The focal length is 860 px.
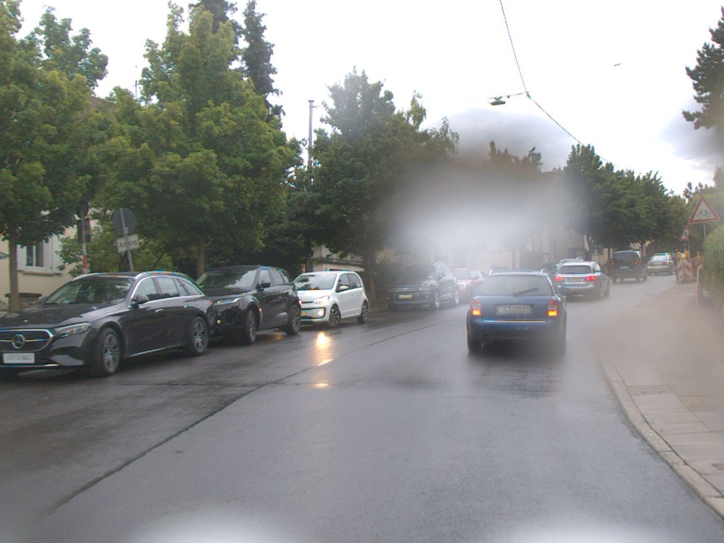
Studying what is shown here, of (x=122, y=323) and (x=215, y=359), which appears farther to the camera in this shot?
(x=215, y=359)

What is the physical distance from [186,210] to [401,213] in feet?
45.3

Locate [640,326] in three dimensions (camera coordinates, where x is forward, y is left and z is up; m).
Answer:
(18.73, -6.15, -1.15)

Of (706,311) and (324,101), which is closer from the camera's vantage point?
(706,311)

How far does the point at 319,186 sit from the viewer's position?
3241 centimetres

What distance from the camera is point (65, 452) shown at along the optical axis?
7.11 meters

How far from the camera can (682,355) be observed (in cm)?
1304

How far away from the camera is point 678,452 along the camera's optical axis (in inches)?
283

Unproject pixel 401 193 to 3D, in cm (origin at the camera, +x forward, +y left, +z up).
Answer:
(3290, -154, 286)

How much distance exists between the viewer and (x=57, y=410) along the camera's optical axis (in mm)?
9537

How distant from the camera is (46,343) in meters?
12.2

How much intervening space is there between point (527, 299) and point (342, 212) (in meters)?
20.2

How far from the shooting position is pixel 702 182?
27.5 meters

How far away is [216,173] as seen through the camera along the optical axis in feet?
66.7

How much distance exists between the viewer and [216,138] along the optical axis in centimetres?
2092

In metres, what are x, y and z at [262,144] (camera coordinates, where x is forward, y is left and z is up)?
(21.89, 2.54, 3.09)

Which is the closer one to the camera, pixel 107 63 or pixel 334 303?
pixel 107 63

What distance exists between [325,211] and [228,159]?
10.1 metres

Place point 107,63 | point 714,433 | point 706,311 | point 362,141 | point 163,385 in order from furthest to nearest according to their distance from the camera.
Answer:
point 362,141
point 706,311
point 107,63
point 163,385
point 714,433

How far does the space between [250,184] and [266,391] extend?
39.8 feet

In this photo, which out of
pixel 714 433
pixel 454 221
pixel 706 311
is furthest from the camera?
pixel 454 221

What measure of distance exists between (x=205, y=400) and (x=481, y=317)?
224 inches

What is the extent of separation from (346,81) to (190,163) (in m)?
14.6
